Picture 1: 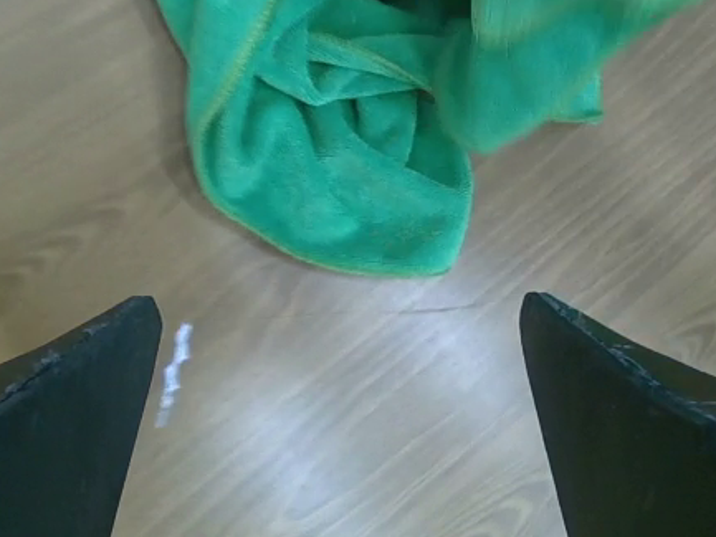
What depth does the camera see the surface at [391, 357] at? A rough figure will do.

The camera sees the surface at [391, 357] at a depth of 32 cm.

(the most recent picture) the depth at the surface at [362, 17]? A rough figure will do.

From where the picture was taken, the surface at [362, 17] is about 30 cm away.

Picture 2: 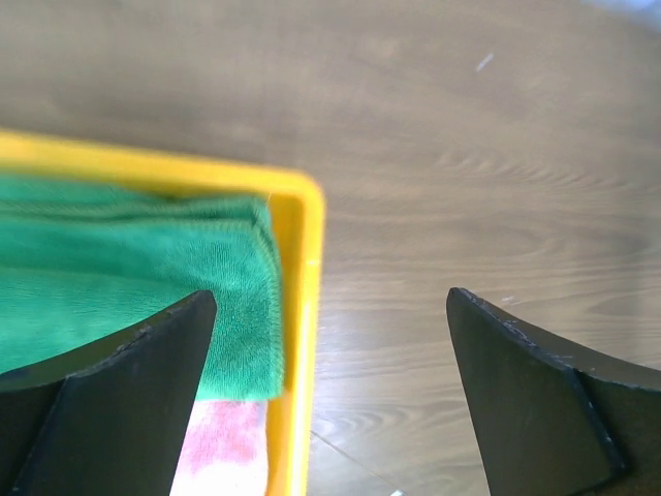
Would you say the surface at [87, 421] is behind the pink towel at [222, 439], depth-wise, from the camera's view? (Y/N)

N.

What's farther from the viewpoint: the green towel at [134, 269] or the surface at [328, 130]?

Given the green towel at [134, 269] and the surface at [328, 130], the farther one from the lens is the surface at [328, 130].

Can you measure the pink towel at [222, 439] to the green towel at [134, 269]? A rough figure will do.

Taking depth into account, the pink towel at [222, 439] and the green towel at [134, 269] are 11 cm apart.

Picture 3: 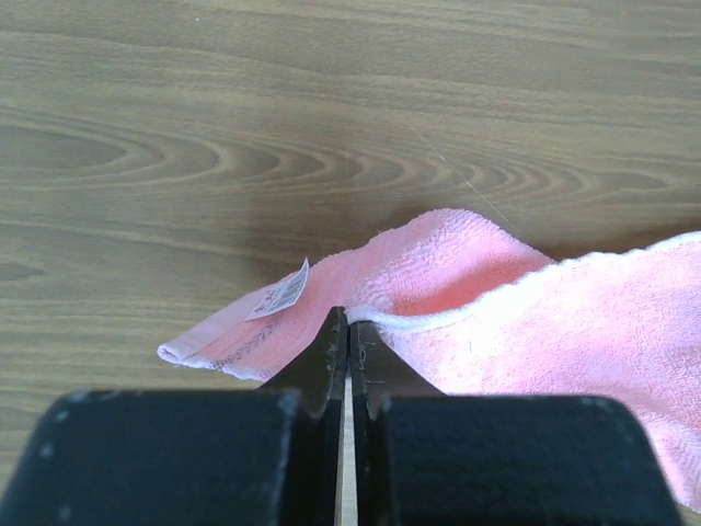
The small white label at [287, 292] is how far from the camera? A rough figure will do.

The small white label at [287, 292] lies at roughly 23 cm from the camera.

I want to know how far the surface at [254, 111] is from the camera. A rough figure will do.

The distance from the camera to the surface at [254, 111] is 26 cm.

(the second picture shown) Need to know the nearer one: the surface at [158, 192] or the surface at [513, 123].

Comparing the surface at [158, 192] with the surface at [513, 123], the nearer to the camera is the surface at [158, 192].

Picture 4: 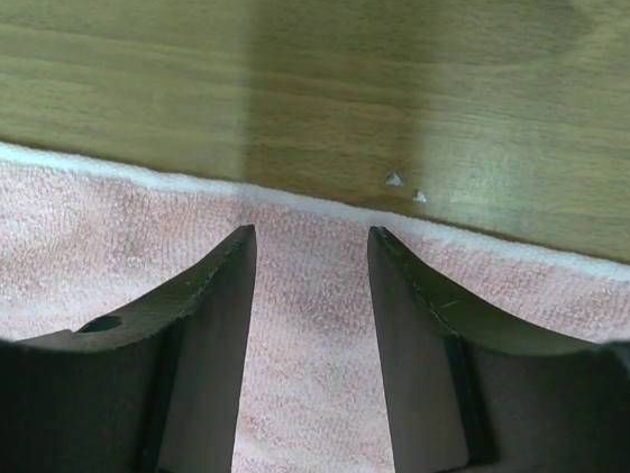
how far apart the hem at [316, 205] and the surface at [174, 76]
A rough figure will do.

Going straight from the hem at [316, 205] to the surface at [174, 76] covers 7 cm.

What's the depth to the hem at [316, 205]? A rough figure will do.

The z-distance from the camera to the hem at [316, 205] is 16 cm.

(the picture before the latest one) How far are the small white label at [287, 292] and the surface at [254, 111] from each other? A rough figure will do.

A string stretched from the small white label at [287, 292] to the surface at [254, 111] would measure 11 cm.

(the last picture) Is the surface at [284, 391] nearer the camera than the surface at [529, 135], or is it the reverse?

Comparing how far the surface at [284, 391] and the surface at [529, 135] are from the camera, the nearer is the surface at [529, 135].

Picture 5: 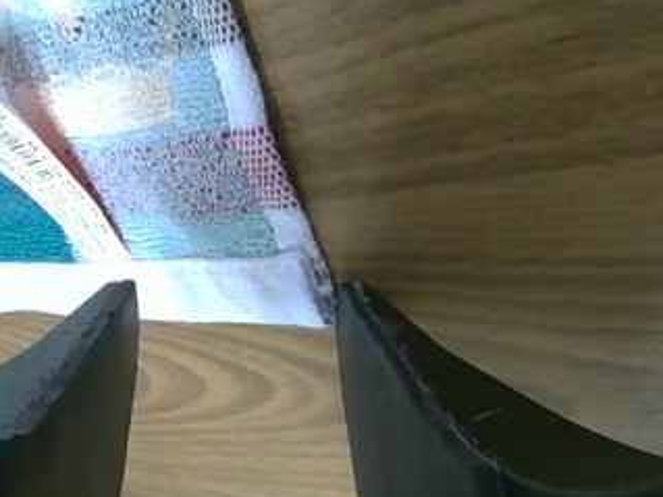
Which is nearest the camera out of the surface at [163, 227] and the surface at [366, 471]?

Of the surface at [366, 471] and the surface at [163, 227], the one nearer the lens is the surface at [366, 471].

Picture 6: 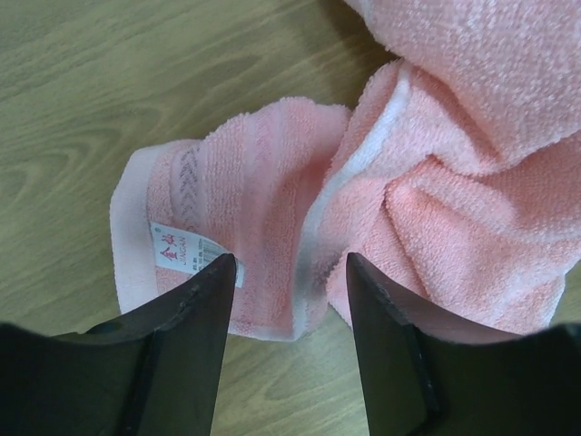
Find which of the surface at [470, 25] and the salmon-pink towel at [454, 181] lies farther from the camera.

Measured from the camera, the farther of the surface at [470, 25] and the salmon-pink towel at [454, 181] is the salmon-pink towel at [454, 181].

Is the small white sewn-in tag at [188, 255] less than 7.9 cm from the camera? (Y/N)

N.

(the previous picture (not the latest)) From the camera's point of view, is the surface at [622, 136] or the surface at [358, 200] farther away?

Of the surface at [358, 200] and the surface at [622, 136], the camera is farther from the surface at [358, 200].

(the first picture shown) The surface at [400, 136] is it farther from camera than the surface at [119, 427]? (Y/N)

Y.

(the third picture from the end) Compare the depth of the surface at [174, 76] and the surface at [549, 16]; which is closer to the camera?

Checking the surface at [174, 76] against the surface at [549, 16], the one with less depth is the surface at [549, 16].

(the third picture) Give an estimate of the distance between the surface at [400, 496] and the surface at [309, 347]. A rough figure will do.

The estimated distance from the surface at [309, 347] to the surface at [400, 496] is 7 cm.

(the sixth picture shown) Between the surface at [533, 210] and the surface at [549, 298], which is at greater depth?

Of the surface at [533, 210] and the surface at [549, 298], the one with the larger depth is the surface at [549, 298].

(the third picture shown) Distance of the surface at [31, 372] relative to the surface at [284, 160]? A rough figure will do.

Taking depth into account, the surface at [284, 160] and the surface at [31, 372] are 20 cm apart.

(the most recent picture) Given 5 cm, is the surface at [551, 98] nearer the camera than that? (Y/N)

N.

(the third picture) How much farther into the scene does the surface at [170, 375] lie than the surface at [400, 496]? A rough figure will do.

Relative to the surface at [400, 496], the surface at [170, 375] is further back by 24 cm.

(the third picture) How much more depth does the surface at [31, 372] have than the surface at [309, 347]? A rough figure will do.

Along the viewing axis, the surface at [31, 372] lies beyond the surface at [309, 347] by 16 cm.

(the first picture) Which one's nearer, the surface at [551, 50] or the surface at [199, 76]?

Of the surface at [199, 76] and the surface at [551, 50], the one nearer the lens is the surface at [551, 50].

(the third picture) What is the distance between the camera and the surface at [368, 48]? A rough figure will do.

The distance from the camera to the surface at [368, 48] is 26 cm.

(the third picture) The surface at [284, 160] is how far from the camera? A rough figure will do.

Looking through the camera, the surface at [284, 160] is about 26 cm away.

